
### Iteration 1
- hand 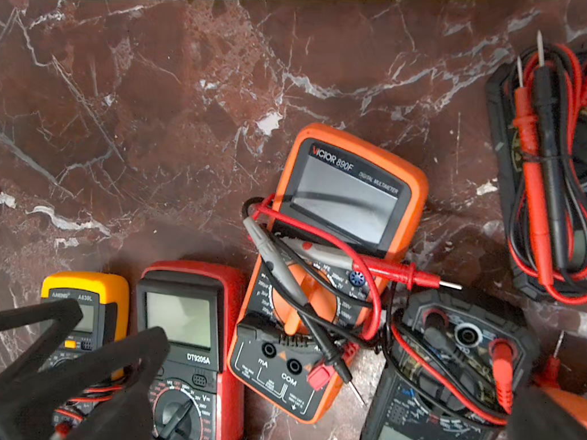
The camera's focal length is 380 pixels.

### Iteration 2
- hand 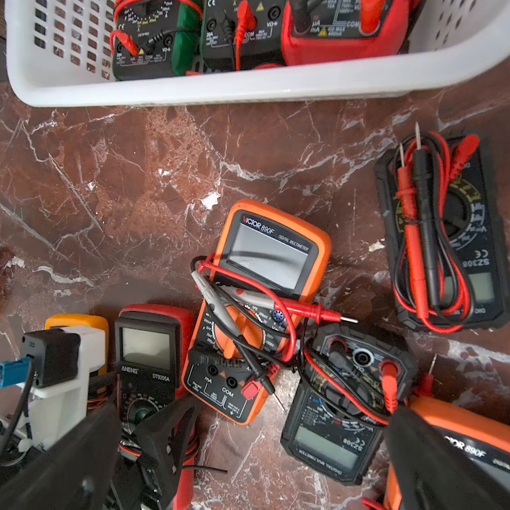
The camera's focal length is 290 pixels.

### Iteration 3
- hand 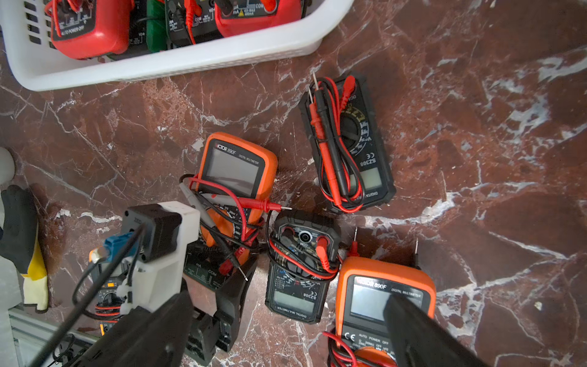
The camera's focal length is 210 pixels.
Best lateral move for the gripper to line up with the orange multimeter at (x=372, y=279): right.
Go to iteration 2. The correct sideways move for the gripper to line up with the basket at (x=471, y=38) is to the right.
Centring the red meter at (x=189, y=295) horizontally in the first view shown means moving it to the right.
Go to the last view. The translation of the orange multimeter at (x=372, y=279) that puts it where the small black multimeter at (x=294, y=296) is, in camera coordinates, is 7 cm left, 3 cm down and 3 cm forward.
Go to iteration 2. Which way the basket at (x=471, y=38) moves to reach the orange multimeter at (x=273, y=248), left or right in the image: left.
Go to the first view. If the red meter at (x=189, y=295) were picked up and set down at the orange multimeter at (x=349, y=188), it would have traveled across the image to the right.
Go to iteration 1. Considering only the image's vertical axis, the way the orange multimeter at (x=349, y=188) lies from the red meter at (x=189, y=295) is up.
